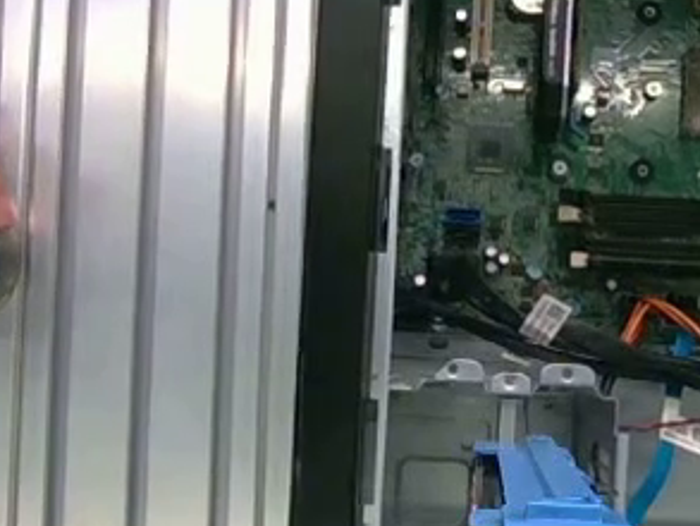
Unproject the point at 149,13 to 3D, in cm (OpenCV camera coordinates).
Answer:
(-9.7, -12.2, 49.1)

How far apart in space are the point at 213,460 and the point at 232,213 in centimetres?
12.0

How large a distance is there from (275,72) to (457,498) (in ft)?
0.735

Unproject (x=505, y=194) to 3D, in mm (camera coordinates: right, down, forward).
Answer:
(72, -32, 438)

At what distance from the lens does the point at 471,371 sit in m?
0.293

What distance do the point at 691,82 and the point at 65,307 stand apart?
317 millimetres

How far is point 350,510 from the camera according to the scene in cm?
28.0

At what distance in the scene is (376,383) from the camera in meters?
0.287

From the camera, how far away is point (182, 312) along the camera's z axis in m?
0.473

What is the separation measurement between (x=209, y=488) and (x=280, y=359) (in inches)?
2.78

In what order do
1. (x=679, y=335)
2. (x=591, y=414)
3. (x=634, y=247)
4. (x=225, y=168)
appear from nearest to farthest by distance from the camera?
(x=591, y=414) < (x=679, y=335) < (x=634, y=247) < (x=225, y=168)

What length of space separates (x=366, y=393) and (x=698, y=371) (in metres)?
0.161

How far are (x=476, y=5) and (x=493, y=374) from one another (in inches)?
8.01

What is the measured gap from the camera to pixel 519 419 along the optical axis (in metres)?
0.298

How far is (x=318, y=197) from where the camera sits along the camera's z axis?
28.8cm

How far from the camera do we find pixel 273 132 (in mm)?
476

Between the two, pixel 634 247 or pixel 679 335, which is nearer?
pixel 679 335

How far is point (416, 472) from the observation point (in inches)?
17.56

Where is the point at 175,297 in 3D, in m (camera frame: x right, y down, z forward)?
(-0.083, 0.017, 0.474)

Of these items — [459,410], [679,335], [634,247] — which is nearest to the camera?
[679,335]

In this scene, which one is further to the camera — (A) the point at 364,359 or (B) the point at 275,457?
(B) the point at 275,457

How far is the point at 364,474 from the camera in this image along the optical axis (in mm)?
286

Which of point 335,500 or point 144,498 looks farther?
point 144,498
